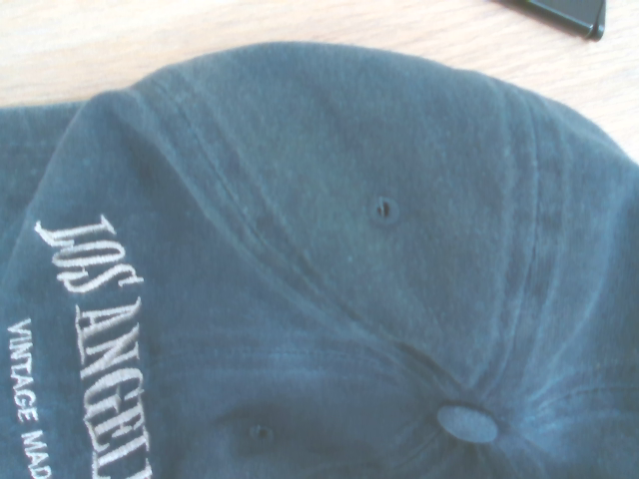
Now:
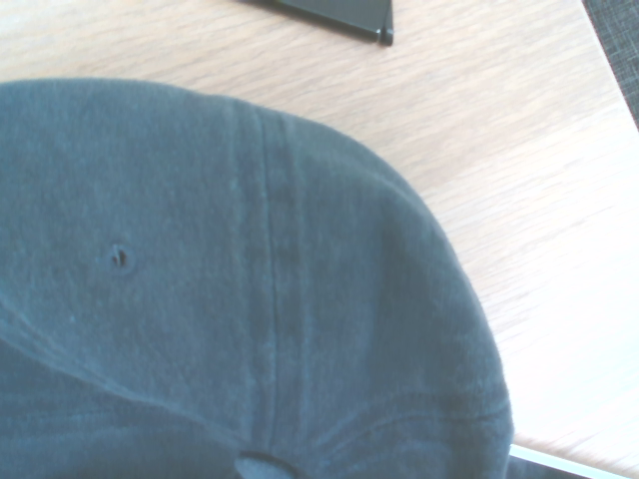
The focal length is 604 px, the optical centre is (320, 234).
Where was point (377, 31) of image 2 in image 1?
[590, 26]
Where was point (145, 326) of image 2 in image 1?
[409, 272]
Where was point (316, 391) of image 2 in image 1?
[546, 351]
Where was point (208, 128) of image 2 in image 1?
[479, 98]
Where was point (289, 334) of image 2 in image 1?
[535, 295]
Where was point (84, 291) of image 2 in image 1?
[360, 235]
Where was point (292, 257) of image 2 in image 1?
[551, 224]
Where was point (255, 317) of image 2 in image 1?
[509, 275]
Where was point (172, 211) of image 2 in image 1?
[443, 170]
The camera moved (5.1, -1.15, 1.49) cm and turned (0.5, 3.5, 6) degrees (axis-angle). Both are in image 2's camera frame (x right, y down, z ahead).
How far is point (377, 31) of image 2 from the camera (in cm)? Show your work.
Same point in image 1: (590, 26)
Lens distortion: small
Without the rotation = (590, 26) rotated by (-0.5, -3.5, -6) degrees = (524, 12)
Parallax in x = 524 - 377 = 147 px
Pixels from centre = 524 - 320 = 204 px
Depth = (focal length * move right - pixels from centre * move ahead) / parallax = (604 * 5.1 - 204 * 1.49) / 147 = (3080.4 - 303.96) / 147 = 2776.44 / 147 = 18.9 cm
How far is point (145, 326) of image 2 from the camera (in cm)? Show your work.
Same point in image 1: (409, 272)
Lens distortion: small
Without the rotation = (409, 272) rotated by (-0.5, -3.5, -6) degrees = (375, 269)
Parallax in x = 375 - 145 = 230 px
Pixels from centre = 375 - 320 = 55 px
Depth = (focal length * move right - pixels from centre * move ahead) / parallax = (604 * 5.1 - 55 * 1.49) / 230 = (3080.4 - 81.95) / 230 = 2998.45 / 230 = 13.0 cm
